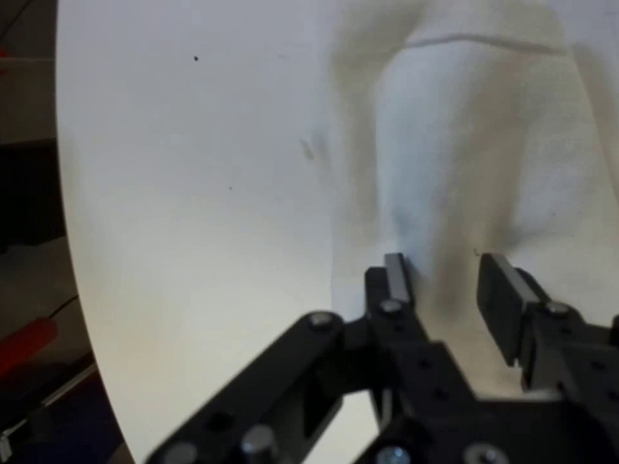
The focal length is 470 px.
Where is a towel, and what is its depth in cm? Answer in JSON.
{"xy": [451, 142], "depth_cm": 17.6}
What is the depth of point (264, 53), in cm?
21.2
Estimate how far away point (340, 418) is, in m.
0.259
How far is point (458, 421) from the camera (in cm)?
8.0
